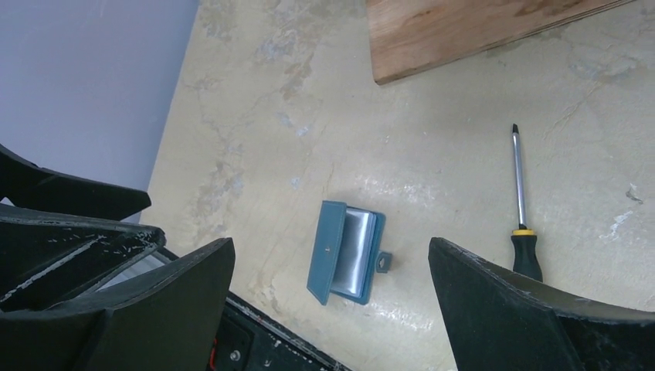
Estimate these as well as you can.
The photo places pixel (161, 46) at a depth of 61.6 cm.
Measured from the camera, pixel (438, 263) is 13.3 cm away.
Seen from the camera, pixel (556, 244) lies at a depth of 28.8 cm.
